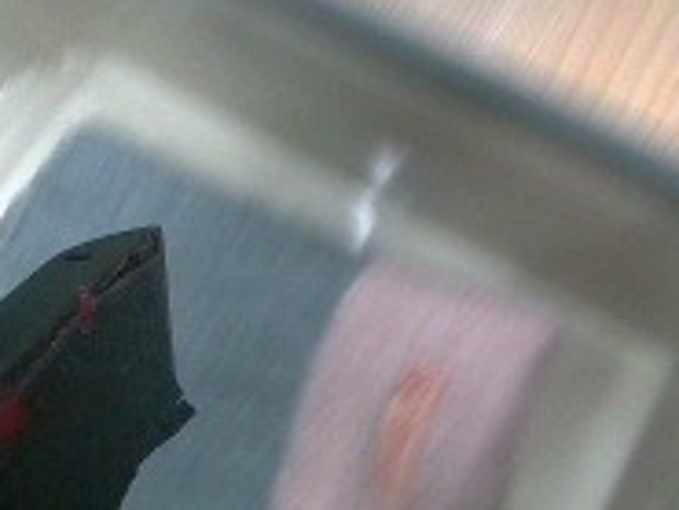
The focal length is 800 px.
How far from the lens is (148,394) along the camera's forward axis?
0.311ft

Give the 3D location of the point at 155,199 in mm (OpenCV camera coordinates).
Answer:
(-50, -15, 224)

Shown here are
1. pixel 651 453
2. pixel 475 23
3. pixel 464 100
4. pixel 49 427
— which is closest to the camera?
pixel 49 427

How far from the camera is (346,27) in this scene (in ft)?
0.521

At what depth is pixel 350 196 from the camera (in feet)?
0.750

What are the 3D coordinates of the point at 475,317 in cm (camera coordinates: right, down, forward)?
(3.0, 1.3, 17.0)

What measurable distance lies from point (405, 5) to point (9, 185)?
138mm

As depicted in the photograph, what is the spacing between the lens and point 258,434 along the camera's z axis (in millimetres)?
202

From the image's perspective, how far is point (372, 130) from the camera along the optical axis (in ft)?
0.625

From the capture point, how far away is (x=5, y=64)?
0.259 metres

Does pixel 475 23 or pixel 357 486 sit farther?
pixel 475 23

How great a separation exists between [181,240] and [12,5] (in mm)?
90

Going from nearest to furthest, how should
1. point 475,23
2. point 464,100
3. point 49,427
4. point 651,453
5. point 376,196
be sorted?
point 49,427 < point 464,100 < point 651,453 < point 376,196 < point 475,23

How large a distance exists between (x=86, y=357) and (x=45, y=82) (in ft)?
0.681

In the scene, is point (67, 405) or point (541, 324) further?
point (541, 324)

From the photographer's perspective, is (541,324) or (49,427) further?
(541,324)

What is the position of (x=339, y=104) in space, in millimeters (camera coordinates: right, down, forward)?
(0, -36, 189)

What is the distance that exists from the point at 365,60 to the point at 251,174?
87mm

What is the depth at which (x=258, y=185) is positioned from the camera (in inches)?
9.52

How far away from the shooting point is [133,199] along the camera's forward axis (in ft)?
0.740

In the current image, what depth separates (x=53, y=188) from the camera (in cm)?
23.2

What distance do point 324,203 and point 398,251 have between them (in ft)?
0.086

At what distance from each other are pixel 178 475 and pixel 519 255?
102mm
